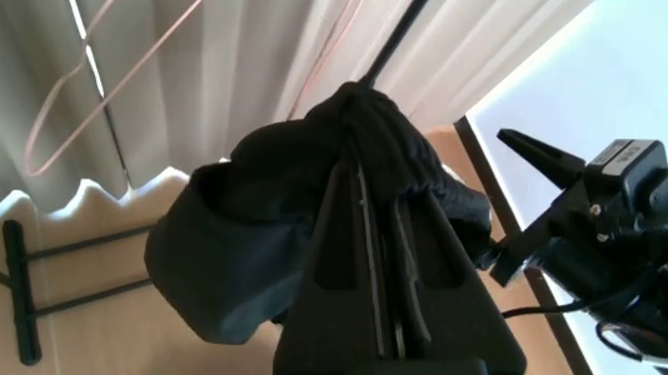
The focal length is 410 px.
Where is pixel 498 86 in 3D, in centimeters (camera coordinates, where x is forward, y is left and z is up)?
(164.6, -67.0, 41.3)

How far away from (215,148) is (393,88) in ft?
1.991

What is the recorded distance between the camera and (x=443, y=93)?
1.517m

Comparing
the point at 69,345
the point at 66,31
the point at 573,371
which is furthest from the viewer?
the point at 573,371

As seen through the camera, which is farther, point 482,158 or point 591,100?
point 482,158

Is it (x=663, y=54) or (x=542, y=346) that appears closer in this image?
(x=663, y=54)

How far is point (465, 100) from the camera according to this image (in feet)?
5.494

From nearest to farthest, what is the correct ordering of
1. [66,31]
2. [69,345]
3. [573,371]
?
1. [66,31]
2. [69,345]
3. [573,371]

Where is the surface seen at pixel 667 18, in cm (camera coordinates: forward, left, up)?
(109.1, -92.0, 46.8)

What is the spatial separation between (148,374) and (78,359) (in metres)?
0.185

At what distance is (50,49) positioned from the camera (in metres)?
0.745

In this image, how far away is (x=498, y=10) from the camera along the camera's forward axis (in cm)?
111.2

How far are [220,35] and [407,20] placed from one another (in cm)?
44.5

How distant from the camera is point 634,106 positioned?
1214 millimetres

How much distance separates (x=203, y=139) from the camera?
1187 mm

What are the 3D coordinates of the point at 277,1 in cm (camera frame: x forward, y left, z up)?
(82.0, 11.5, 37.5)

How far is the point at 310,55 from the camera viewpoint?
38.54 inches

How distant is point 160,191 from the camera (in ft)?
4.471

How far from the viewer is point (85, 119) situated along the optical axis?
3.044 feet

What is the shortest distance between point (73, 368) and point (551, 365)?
1.588 meters

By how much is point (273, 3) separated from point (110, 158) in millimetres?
605

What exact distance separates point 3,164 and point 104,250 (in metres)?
0.366
